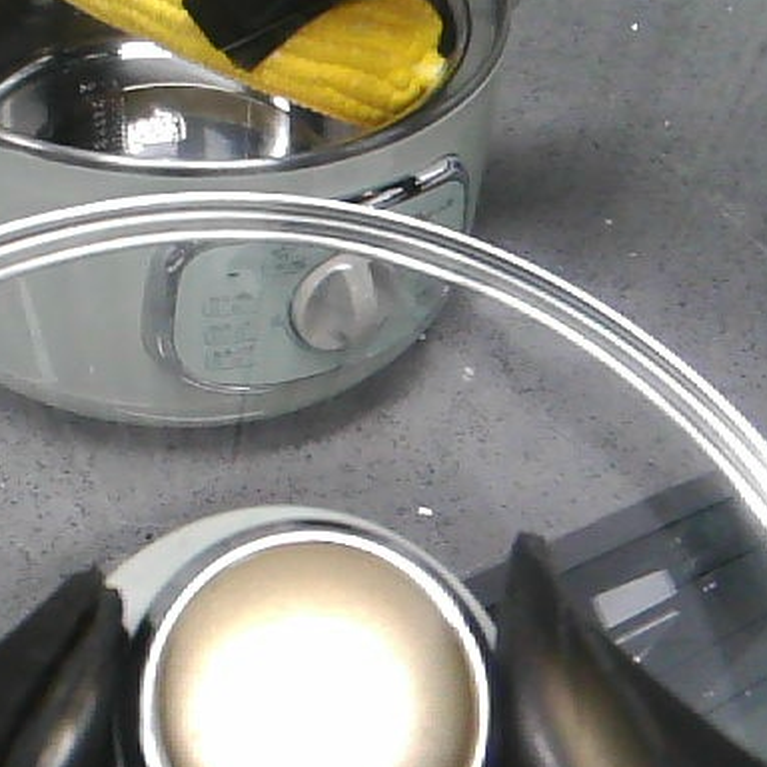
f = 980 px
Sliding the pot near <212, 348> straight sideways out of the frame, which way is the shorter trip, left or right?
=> left
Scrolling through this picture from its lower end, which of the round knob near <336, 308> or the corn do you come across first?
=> the round knob
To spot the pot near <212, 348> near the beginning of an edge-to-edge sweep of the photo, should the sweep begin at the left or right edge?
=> left
